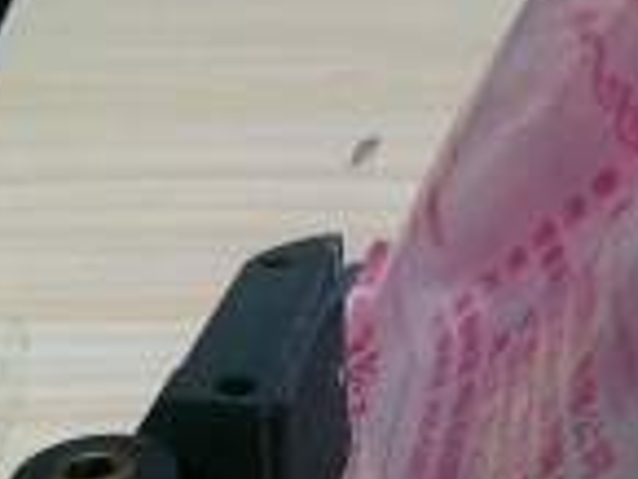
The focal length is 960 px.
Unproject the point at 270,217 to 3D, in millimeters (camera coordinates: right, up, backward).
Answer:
(-11, 5, -252)

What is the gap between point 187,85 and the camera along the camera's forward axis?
0.299m

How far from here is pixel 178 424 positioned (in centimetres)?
8.2

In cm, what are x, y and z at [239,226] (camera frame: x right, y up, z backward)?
(-1.9, 0.3, -25.0)

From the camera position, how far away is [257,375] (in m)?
0.083

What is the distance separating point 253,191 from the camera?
0.853 feet

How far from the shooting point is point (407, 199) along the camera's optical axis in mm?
257

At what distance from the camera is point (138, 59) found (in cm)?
31.1

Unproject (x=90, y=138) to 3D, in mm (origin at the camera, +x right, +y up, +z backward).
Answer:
(-61, 27, -279)

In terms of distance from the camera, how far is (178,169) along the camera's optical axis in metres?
0.268

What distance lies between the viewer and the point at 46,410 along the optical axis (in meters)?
0.206

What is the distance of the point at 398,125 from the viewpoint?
0.283 m
